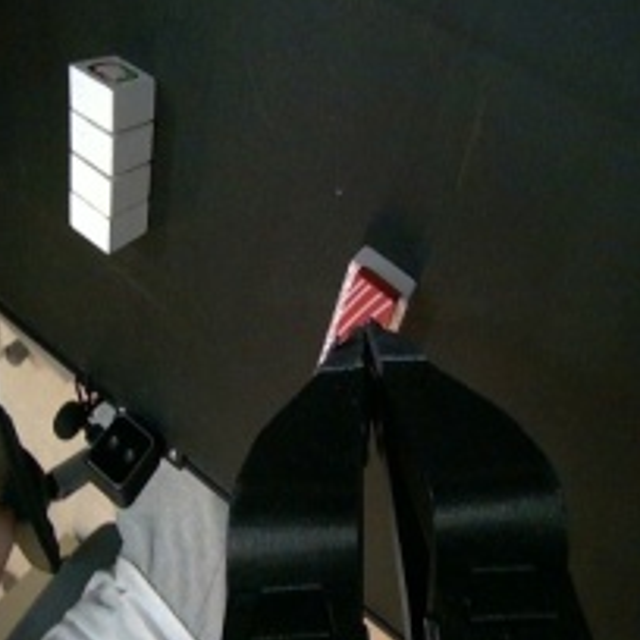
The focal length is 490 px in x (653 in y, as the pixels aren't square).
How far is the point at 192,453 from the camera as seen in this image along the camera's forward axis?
1.528 ft

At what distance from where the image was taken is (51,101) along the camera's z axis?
0.40 metres

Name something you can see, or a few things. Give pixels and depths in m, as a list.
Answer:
- salmon sushi (371,299): 0.284 m
- black worktop (538,111): 0.227 m

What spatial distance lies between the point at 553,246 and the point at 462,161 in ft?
0.18

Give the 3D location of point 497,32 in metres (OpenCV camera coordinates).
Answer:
(0.084, -0.102, 0.224)

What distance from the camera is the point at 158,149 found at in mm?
358

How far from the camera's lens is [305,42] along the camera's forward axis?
0.898 ft

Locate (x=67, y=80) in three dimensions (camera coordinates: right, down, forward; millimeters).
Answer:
(-196, -140, 383)

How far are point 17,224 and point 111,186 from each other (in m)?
0.20

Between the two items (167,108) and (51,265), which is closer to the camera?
(167,108)

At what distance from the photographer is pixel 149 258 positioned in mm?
404

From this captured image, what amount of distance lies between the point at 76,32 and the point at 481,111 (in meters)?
0.30

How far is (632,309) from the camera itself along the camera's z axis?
235 millimetres

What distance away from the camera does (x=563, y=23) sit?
21.0cm

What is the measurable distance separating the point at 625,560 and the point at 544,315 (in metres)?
0.12

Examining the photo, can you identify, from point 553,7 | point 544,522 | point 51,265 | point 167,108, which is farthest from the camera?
point 51,265

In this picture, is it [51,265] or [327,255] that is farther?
[51,265]

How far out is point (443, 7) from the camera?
0.23 metres
